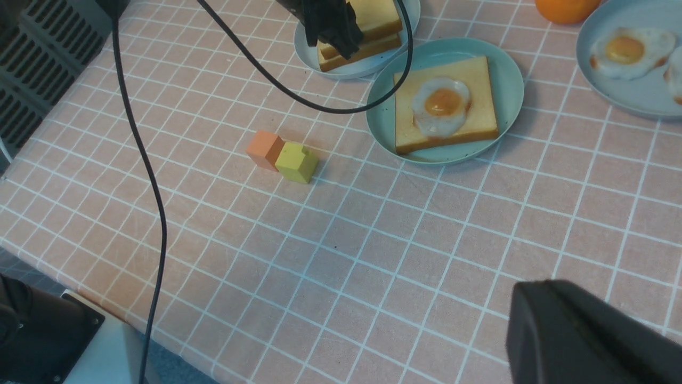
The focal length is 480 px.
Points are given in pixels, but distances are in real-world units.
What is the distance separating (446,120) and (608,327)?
502mm

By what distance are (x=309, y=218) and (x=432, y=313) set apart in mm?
190

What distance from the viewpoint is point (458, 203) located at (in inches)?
21.20

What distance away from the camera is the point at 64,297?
0.62m

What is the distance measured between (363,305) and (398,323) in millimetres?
43

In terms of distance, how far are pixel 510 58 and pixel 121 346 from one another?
0.57 m

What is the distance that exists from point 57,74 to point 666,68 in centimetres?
112.4

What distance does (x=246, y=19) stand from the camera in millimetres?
828

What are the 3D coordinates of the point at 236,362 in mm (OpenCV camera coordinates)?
(-124, 175, 524)

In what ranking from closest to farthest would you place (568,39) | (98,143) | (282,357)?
1. (282,357)
2. (568,39)
3. (98,143)

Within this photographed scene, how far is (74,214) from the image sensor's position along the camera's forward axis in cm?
71.3

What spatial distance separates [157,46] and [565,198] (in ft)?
2.38

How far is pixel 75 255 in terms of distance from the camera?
0.67 meters

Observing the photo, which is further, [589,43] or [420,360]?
[589,43]

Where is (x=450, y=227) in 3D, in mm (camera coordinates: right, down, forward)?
(108, 29, 527)

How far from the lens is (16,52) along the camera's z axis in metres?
0.97

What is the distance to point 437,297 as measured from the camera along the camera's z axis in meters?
0.49

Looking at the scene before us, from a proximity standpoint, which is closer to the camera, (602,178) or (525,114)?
(602,178)

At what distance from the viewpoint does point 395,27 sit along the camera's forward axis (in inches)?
24.89

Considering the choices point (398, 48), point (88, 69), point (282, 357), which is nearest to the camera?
point (282, 357)

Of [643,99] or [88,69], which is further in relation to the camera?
[88,69]

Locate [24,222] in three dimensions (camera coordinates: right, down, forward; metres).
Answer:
(-0.496, 0.033, 0.738)

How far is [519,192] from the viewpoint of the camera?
52.4 centimetres
